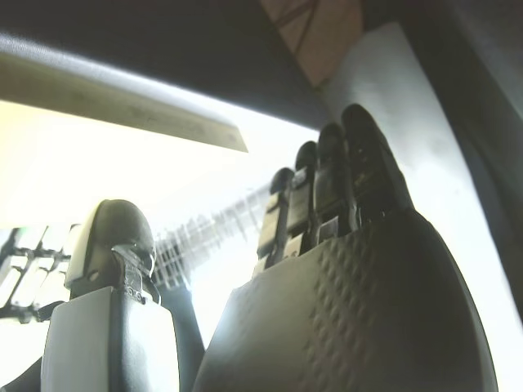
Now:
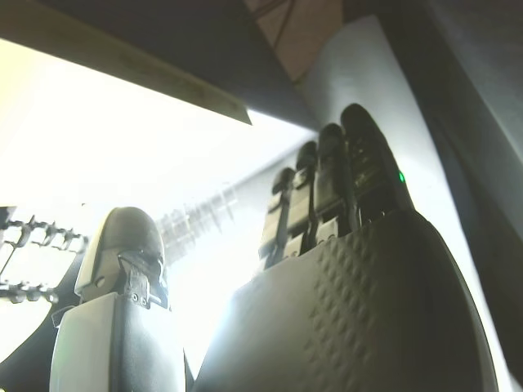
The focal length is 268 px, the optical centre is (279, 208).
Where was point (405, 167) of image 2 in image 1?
[431, 173]
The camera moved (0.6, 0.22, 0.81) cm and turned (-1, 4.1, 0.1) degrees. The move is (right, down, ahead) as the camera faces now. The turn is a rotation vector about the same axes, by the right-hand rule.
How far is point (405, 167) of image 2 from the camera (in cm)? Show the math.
Match in image 1: (431, 173)
Lens distortion: small
With the camera's turn undone = (431, 173) rotated by (1, -4.1, -0.1) degrees = (407, 169)
Shift in x = 407 − 405 = 2 px, too small to triangulate
Estimated depth ≈ 35.9 cm
